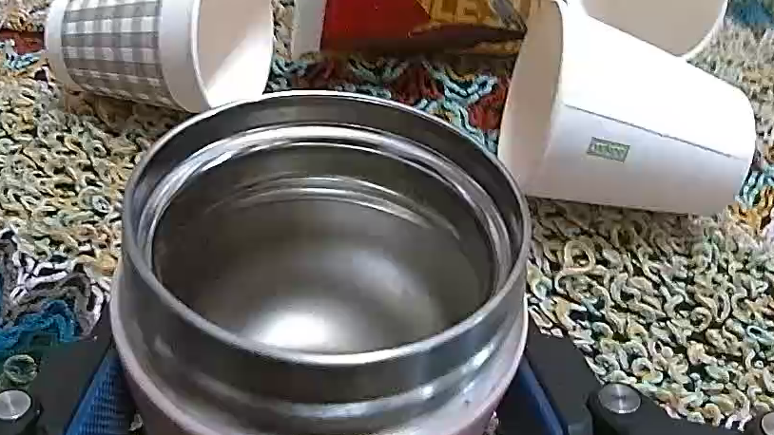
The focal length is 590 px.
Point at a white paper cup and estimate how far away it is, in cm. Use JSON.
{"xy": [183, 32], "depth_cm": 20.3}
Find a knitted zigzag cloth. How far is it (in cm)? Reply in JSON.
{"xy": [3, 187], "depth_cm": 22.2}
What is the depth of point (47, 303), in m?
0.185
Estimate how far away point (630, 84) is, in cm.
16.6
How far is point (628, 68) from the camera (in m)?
0.168
